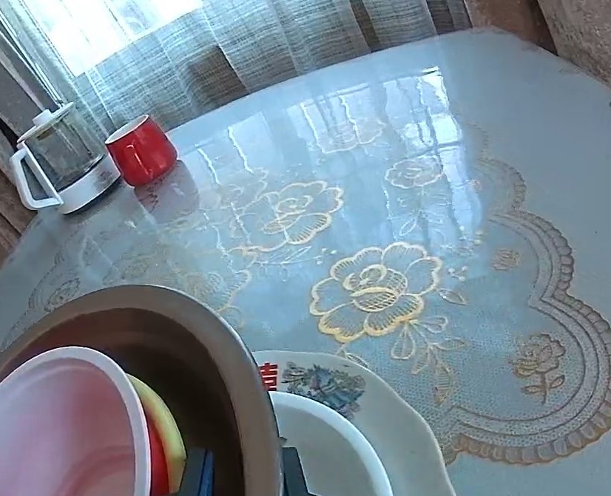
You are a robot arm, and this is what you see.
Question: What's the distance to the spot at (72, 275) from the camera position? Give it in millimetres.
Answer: 513 mm.

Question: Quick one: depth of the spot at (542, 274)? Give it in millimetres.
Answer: 256 mm.

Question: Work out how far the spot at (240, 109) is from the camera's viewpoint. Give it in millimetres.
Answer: 775 mm.

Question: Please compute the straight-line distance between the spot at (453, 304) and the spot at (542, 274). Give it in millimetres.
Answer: 62 mm.

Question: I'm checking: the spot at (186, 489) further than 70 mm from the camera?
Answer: Yes.

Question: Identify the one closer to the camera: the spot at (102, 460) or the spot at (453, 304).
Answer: The spot at (102, 460).

